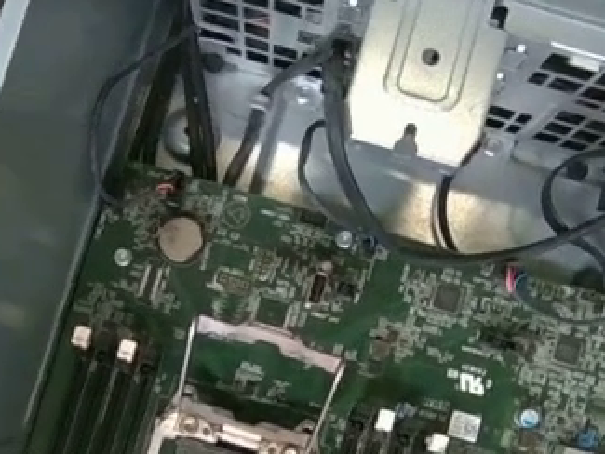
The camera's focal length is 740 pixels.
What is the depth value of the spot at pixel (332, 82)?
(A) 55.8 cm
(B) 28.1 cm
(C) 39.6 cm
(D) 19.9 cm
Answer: (B) 28.1 cm
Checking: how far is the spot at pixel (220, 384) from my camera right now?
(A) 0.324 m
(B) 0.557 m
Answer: (A) 0.324 m
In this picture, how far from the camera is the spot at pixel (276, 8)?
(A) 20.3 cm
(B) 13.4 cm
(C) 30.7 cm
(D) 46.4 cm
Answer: (C) 30.7 cm
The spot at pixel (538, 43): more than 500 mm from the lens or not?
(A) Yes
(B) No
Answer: (B) No
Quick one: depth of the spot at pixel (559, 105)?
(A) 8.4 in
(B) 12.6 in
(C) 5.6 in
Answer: (B) 12.6 in
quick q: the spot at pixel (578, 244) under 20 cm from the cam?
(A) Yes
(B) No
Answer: (B) No
